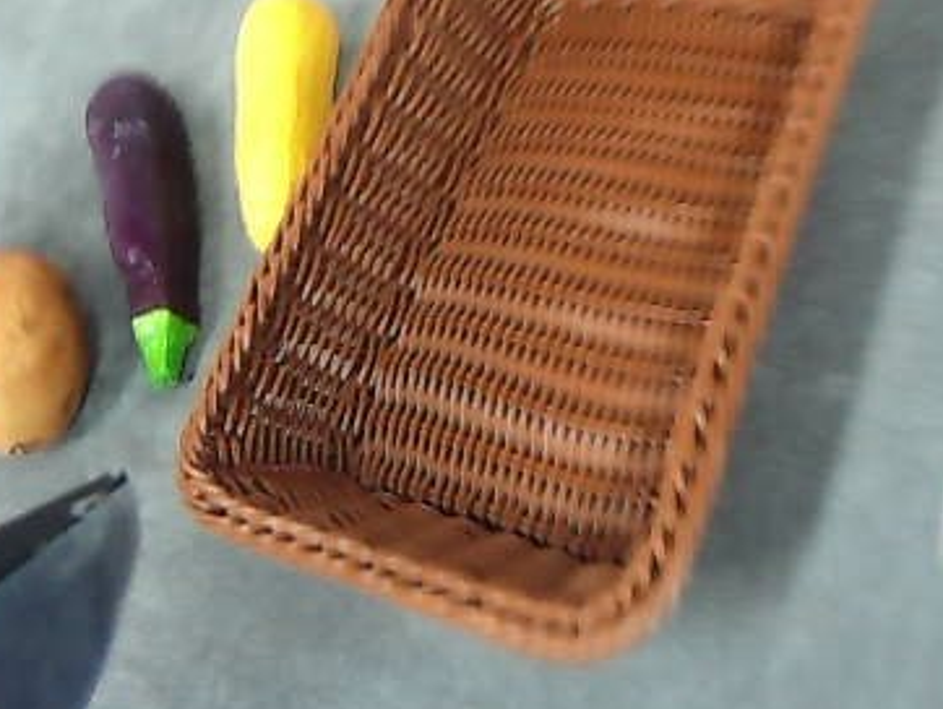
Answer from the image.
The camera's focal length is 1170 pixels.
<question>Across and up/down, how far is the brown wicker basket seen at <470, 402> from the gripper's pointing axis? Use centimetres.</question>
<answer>Left 3.6 centimetres and down 13.1 centimetres</answer>
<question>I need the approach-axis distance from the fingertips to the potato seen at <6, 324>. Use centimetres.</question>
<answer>33.2 centimetres</answer>
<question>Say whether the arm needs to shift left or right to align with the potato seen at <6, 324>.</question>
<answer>Left</answer>
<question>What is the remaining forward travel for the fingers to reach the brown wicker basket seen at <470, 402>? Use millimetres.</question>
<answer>281 millimetres</answer>
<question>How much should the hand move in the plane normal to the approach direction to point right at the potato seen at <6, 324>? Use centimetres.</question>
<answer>Left 23.0 centimetres and down 12.1 centimetres</answer>
